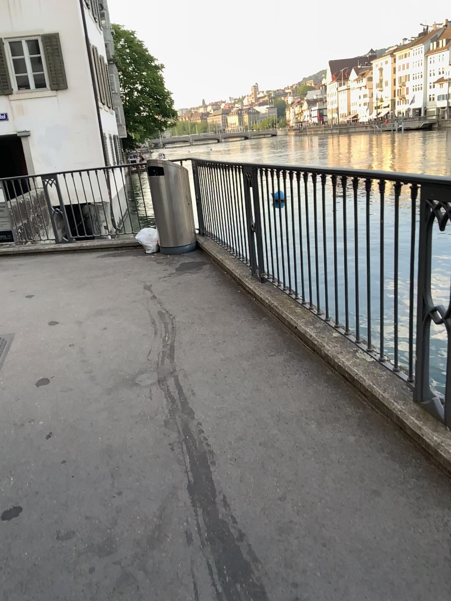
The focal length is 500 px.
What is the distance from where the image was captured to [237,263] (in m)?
4.86

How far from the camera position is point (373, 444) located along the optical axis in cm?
224

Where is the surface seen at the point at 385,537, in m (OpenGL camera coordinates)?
(0.55, -0.83, -1.74)

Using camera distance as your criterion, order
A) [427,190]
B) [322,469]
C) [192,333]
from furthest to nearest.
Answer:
1. [192,333]
2. [322,469]
3. [427,190]

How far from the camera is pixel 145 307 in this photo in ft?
14.3

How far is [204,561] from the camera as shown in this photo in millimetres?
1723

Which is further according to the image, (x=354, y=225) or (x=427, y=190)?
(x=354, y=225)

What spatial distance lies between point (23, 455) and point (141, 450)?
58 cm

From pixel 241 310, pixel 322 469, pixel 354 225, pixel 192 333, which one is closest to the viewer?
pixel 322 469

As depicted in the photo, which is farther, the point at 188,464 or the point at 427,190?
the point at 188,464

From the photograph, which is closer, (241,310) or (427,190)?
(427,190)

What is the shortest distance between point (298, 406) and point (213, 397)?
477 mm

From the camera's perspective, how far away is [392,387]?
240 cm

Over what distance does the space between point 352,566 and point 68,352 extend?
2.54 m

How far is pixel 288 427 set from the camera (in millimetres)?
2438

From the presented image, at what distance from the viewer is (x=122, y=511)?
2.00 m

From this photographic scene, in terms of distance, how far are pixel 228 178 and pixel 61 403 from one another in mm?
2733

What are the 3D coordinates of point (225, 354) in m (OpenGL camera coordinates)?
(-0.01, -0.37, -3.29)

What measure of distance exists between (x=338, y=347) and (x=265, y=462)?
41.1 inches

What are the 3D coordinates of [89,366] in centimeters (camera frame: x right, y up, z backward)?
(-91, -45, -332)

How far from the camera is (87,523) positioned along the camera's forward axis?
77.0 inches

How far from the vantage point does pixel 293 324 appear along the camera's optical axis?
3.52 meters

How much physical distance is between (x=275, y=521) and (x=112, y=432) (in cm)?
103
